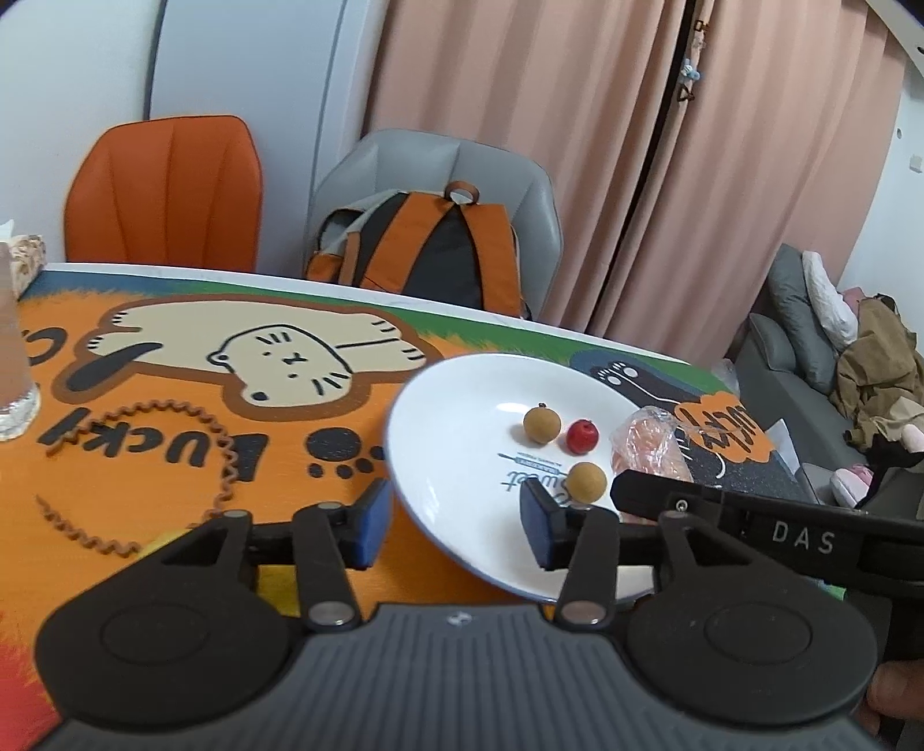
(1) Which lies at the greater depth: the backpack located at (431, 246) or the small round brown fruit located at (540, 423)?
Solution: The backpack
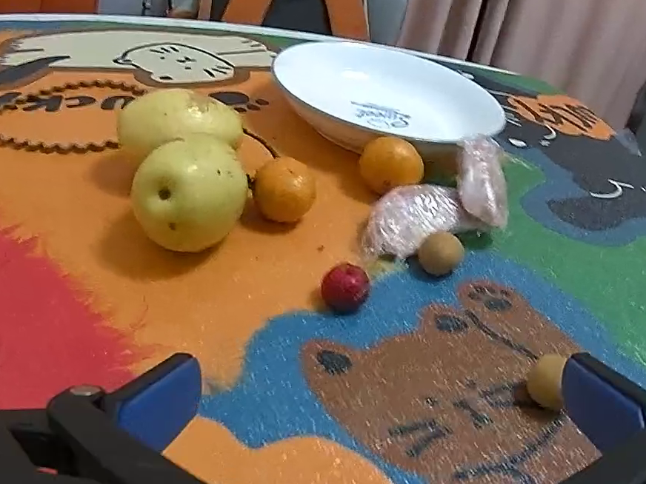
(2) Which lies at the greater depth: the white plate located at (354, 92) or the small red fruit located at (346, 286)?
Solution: The white plate
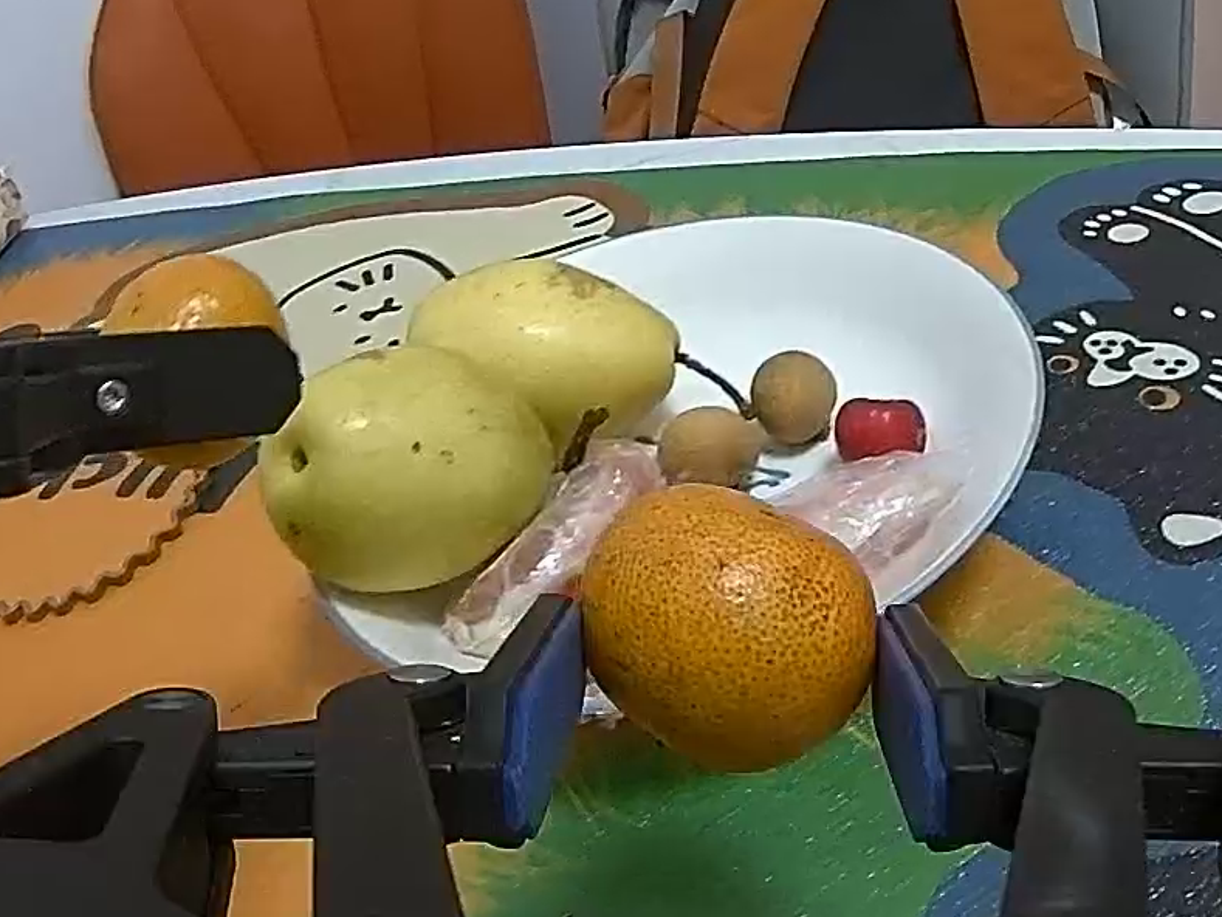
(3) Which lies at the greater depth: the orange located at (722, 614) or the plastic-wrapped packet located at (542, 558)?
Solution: The plastic-wrapped packet
